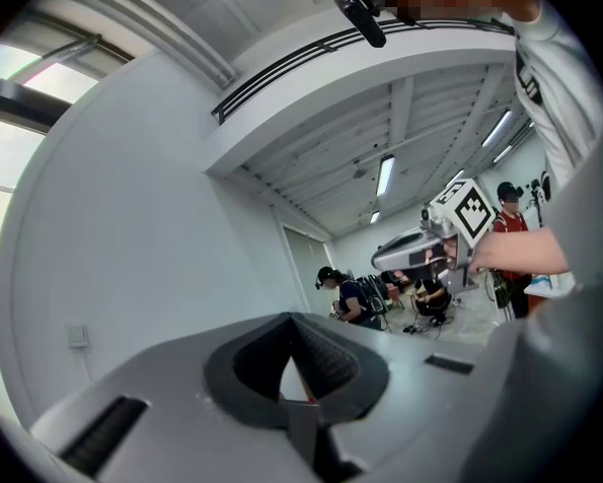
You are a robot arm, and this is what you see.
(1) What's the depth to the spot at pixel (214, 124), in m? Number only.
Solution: 1.46
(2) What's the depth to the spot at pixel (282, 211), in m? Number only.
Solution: 2.42
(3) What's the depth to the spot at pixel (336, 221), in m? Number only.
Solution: 4.58
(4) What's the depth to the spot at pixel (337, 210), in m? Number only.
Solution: 3.78
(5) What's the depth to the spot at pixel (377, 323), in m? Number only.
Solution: 1.44
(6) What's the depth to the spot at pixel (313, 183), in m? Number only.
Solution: 2.33
